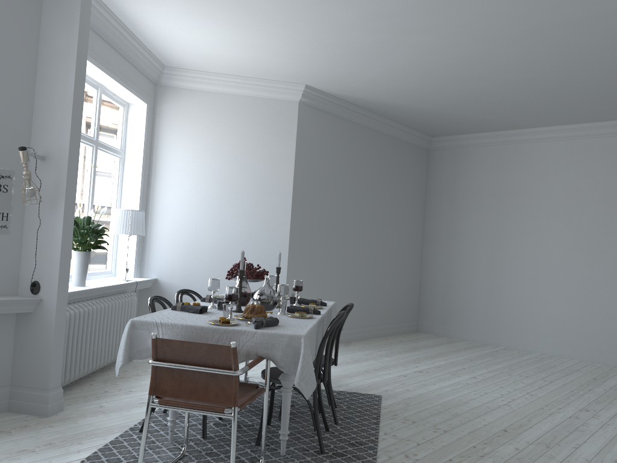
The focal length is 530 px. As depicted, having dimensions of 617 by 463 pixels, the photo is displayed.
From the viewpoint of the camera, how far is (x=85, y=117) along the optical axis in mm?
5358

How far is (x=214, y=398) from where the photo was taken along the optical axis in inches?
108

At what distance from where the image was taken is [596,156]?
7.57 meters

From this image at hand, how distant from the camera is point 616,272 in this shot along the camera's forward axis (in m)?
7.32

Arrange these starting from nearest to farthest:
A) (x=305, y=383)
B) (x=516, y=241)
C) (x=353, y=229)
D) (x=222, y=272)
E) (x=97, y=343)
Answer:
1. (x=305, y=383)
2. (x=97, y=343)
3. (x=222, y=272)
4. (x=353, y=229)
5. (x=516, y=241)

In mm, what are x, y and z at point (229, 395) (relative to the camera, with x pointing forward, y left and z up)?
(2719, 403, -836)

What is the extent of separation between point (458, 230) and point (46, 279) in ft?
21.9

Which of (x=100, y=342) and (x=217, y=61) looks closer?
(x=100, y=342)

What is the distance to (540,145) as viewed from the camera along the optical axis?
809cm

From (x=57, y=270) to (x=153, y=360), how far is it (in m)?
1.51

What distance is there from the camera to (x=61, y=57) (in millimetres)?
3915

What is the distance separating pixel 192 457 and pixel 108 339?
2157 millimetres

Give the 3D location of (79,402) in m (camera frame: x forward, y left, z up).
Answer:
(4.18, 1.79, -1.34)

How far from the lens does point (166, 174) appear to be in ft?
21.2

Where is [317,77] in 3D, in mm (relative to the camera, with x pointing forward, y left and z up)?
(6346, -104, 1828)

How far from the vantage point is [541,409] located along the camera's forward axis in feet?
16.0

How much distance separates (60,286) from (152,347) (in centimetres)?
150

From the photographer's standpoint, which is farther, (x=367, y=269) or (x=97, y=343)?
(x=367, y=269)

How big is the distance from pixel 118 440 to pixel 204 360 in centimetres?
121

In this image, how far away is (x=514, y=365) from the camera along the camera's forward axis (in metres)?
6.83

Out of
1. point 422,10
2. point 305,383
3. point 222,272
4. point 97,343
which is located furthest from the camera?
point 222,272

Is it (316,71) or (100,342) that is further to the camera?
(316,71)

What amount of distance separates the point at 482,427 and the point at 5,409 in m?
3.59
